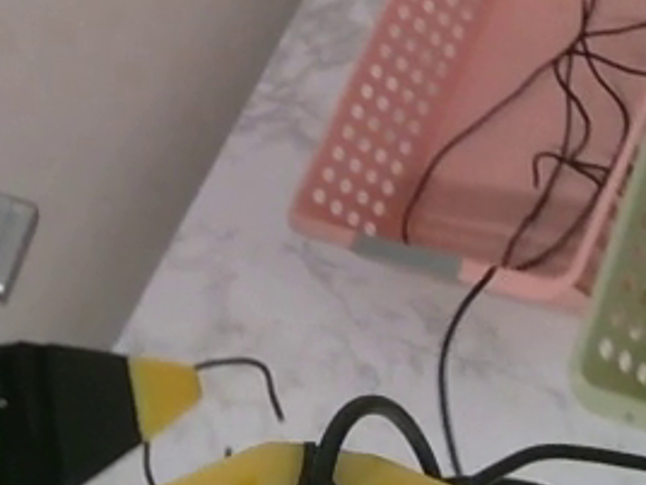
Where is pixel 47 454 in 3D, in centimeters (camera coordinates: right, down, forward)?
(-10.7, 8.1, 37.6)

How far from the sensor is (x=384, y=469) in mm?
87

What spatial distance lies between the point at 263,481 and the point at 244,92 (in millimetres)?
823

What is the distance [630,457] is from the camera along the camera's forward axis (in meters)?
0.453

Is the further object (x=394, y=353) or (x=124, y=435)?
(x=394, y=353)

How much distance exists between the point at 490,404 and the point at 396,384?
0.069 meters

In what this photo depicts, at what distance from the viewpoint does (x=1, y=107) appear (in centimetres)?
75.6

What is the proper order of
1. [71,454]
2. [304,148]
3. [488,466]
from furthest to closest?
[304,148] → [488,466] → [71,454]

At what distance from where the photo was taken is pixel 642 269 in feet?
1.390

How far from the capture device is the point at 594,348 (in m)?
0.407

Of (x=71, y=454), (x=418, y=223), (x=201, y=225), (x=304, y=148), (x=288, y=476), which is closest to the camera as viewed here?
(x=288, y=476)

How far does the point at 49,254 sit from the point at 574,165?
0.464 meters

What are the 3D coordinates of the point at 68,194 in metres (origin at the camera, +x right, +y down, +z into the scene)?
(-0.217, -0.042, 0.809)

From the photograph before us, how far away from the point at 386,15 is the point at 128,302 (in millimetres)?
401

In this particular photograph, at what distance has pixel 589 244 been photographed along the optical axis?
1.390 feet

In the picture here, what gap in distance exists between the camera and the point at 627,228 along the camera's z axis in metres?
0.414

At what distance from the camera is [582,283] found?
0.429 m

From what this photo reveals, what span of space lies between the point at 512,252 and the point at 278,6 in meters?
0.437

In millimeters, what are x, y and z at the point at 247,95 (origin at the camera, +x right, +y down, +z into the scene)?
(-72, -139, 889)

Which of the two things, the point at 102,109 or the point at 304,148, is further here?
the point at 102,109

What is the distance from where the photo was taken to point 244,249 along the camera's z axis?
0.738 metres

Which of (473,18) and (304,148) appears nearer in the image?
(473,18)

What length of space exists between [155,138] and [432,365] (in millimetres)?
389
